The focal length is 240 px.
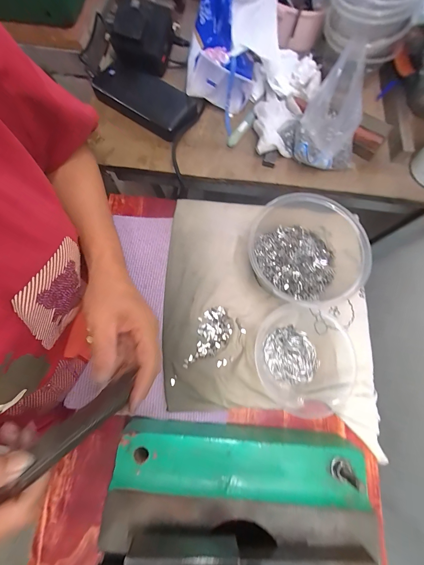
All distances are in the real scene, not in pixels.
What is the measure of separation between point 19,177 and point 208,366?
10.29 inches

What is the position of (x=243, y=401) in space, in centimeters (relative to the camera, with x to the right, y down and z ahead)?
(3.8, 14.4, 28.7)

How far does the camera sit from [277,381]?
0.992ft

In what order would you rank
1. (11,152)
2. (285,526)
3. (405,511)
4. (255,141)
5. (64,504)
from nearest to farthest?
(11,152), (285,526), (64,504), (255,141), (405,511)

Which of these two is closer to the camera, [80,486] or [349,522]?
[349,522]

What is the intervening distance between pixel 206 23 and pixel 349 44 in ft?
0.667

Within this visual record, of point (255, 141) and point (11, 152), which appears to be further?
point (255, 141)

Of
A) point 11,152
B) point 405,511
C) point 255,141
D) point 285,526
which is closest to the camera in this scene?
point 11,152

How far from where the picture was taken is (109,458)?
289 millimetres

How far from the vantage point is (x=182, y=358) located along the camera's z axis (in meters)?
0.305

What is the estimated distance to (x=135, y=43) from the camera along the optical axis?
341 millimetres

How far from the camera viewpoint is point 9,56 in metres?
0.154

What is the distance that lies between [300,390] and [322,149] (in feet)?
1.047

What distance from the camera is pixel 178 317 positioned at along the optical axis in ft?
1.057

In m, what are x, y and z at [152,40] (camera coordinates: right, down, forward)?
(-0.089, -0.362, 0.353)

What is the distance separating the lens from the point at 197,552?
0.181 meters

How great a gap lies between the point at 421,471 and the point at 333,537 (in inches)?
14.36

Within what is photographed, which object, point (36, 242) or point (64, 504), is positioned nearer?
point (36, 242)

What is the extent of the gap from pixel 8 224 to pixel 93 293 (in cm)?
8.3

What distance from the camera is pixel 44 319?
21.3 cm

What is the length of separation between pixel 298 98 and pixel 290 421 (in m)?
0.465

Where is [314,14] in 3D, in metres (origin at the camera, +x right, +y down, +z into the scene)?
(0.155, -0.403, 0.355)

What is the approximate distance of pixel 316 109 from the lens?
0.303 meters
